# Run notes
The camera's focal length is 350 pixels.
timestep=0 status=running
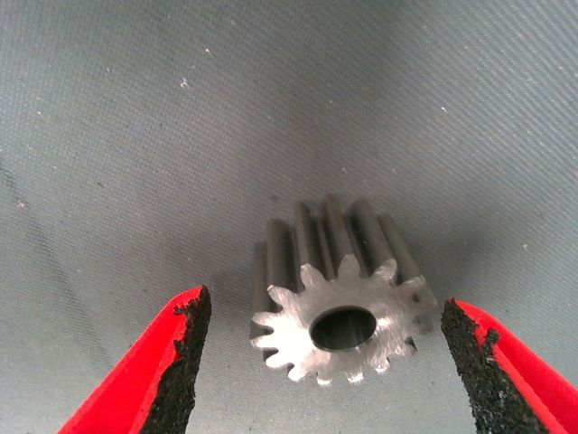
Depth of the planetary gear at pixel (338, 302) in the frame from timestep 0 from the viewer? 7.3 cm
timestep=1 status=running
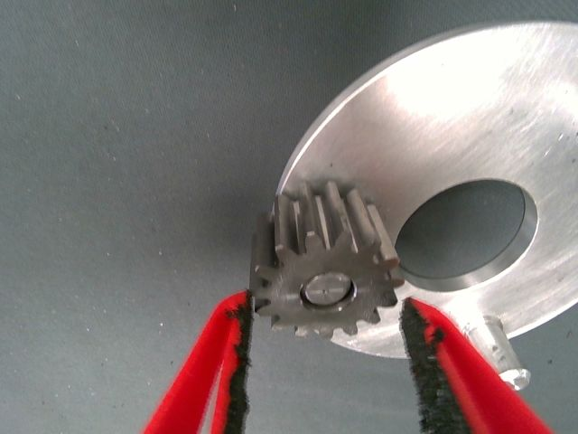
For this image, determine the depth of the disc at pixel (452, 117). 9.9 cm
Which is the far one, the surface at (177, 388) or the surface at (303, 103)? the surface at (303, 103)
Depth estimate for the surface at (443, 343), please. 7.5 cm
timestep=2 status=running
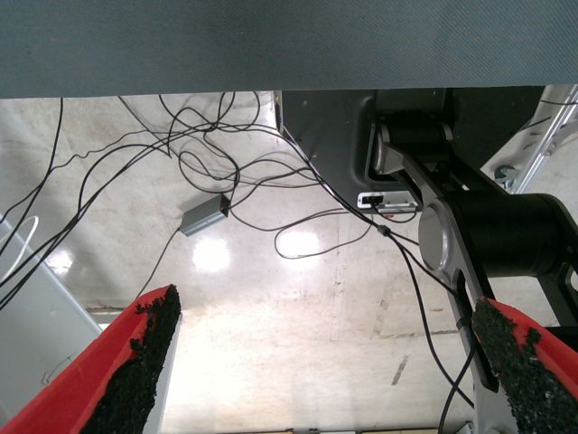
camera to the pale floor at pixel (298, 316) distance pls 206.2 cm
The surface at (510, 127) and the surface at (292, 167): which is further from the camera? the surface at (292, 167)
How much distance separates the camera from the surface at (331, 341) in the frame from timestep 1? 15.8 cm
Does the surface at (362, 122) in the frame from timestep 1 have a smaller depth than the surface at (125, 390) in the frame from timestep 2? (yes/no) no
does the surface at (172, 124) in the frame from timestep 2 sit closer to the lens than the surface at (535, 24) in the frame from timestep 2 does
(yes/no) no
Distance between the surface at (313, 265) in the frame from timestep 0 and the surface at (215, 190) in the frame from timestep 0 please 3.1 cm
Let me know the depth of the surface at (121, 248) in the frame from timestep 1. 12.2 cm
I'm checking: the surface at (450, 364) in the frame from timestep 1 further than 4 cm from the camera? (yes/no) yes
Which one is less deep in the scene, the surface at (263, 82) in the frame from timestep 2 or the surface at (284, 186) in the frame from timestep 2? the surface at (263, 82) in the frame from timestep 2
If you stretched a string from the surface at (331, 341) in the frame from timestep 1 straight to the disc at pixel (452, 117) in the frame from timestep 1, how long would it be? 10.6 cm
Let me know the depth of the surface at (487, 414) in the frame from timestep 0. 7.6 cm
